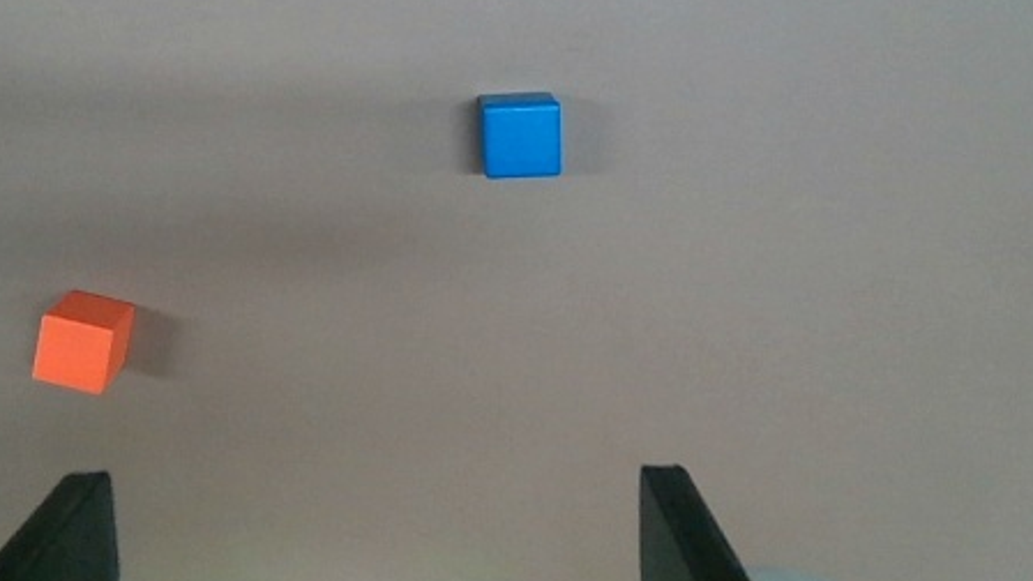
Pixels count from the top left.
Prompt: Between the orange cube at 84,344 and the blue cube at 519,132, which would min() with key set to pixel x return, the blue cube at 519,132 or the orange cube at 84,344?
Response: The orange cube

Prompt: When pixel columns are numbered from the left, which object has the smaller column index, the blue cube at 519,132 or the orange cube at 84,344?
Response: The orange cube

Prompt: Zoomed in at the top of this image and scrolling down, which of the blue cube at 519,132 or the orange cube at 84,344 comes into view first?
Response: The blue cube

